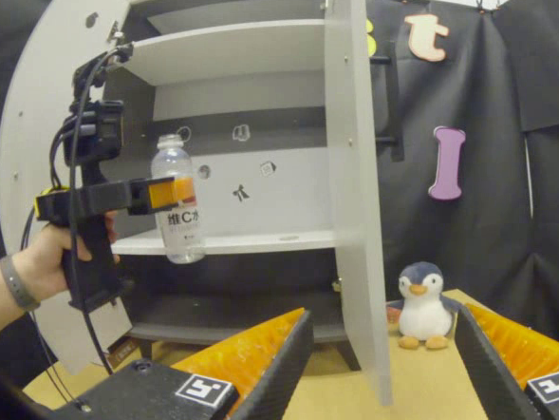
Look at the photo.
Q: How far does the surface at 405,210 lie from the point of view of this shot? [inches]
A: 39.5 in
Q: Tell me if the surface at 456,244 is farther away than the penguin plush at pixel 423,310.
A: yes
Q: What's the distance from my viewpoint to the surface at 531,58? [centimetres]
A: 70.4 cm
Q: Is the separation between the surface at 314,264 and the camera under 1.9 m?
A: yes
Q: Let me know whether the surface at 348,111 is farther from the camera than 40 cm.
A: no
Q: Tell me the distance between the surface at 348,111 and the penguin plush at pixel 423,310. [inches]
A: 24.5 in
